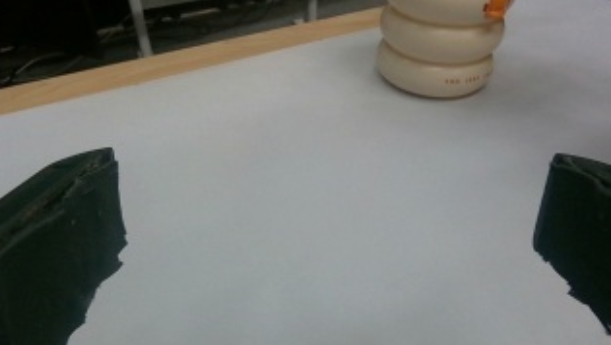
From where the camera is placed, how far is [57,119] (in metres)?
0.338

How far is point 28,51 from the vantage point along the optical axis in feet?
5.541

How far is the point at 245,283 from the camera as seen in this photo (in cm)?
22.4

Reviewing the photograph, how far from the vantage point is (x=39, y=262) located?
6.0 centimetres

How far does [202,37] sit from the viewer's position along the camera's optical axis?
6.371 ft

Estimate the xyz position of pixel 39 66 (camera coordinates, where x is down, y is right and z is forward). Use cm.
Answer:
(-44.6, -112.3, 170.5)

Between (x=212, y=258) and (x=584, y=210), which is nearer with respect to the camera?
(x=584, y=210)

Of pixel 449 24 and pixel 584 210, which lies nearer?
pixel 584 210

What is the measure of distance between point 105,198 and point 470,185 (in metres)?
0.253

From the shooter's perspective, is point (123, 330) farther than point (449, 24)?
No

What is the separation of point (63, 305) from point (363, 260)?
0.614ft

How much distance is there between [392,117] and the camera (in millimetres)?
344

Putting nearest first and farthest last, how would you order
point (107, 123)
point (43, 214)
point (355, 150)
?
point (43, 214) → point (355, 150) → point (107, 123)

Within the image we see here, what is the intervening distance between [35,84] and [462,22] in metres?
0.413

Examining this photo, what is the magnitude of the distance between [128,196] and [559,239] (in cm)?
24.8

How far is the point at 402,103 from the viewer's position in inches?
14.16

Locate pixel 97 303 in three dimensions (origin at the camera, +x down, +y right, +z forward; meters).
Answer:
(0.066, -0.106, 0.212)

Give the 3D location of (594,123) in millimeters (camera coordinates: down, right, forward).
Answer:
(-40, 229, 340)

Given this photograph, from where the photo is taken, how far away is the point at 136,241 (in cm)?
24.4

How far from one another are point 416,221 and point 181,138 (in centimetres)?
18.2

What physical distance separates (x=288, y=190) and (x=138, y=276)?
0.339 feet

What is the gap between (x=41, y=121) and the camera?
0.336m

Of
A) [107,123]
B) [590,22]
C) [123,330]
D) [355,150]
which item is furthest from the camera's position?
[590,22]
